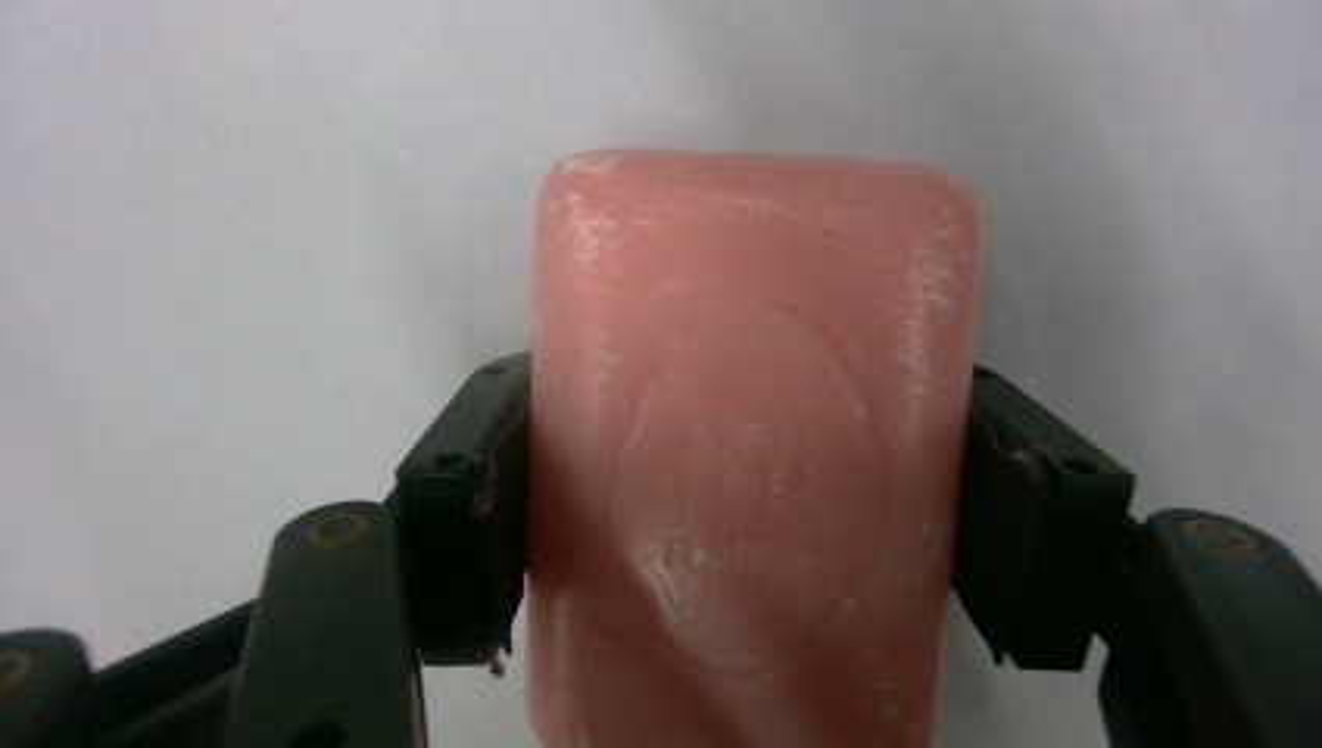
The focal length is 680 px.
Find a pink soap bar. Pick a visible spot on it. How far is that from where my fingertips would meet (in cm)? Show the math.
Where the fingertips would meet: pixel (713, 413), depth ≈ 11.2 cm
Pink soap bar: pixel (759, 278), depth ≈ 6.8 cm
Ahead = object depth − fingertip depth = 6.8 − 11.2 = -4.4 cm
Right of the fingertips ≈ 0.1 cm
Down from the fingertips ≈ -1.6 cm
Straight-line distance = √(ahead² + right² + down²) = √((-4.4)² + 0.1² + (-1.6)²) = 4.7 cm
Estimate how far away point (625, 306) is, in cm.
6.9
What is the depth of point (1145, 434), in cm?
10.9
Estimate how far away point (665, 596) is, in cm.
7.2
